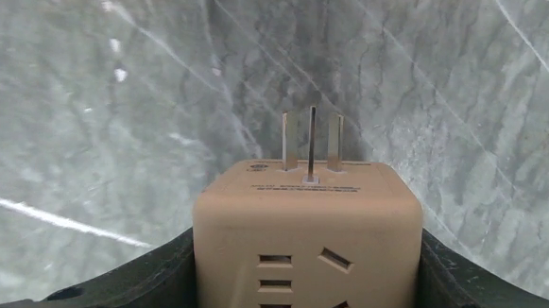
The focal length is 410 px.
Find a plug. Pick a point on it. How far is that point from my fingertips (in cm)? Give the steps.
Where the fingertips would meet: at (315, 220), depth ~ 14.9 cm
Plug: at (308, 274), depth ~ 10.1 cm
Forward = object depth - fingertip depth = 10.1 - 14.9 = -4.8 cm
Right of the fingertips ~ 0.0 cm
Down from the fingertips ~ 0.8 cm
Total distance = sqrt(forward**2 + right**2 + down**2) = sqrt((-4.8)**2 + 0.0**2 + 0.8**2) = 4.9 cm
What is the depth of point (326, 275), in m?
0.101
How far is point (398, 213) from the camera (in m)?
0.098
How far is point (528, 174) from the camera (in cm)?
18.5
